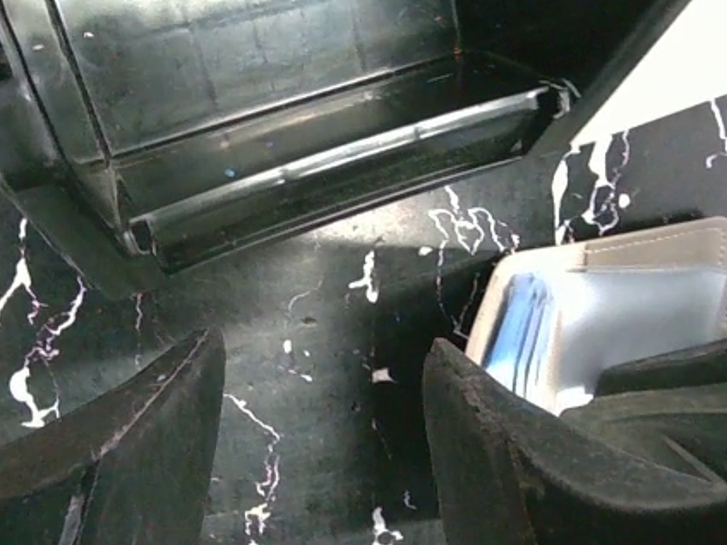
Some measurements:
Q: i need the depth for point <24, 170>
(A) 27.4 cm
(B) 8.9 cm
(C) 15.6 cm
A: (B)
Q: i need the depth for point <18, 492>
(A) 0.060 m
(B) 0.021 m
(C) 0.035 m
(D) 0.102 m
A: (A)
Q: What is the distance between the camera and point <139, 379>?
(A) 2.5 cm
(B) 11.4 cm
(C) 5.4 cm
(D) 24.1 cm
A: (B)
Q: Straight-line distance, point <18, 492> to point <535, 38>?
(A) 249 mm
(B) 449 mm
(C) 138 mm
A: (C)
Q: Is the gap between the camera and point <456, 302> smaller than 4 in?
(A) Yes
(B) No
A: (B)
